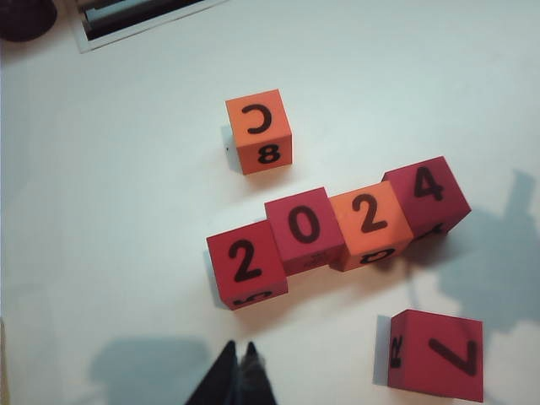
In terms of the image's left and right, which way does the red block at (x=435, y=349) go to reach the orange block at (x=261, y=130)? left
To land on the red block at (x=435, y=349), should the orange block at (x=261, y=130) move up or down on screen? down
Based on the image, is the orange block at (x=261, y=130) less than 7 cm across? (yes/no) yes
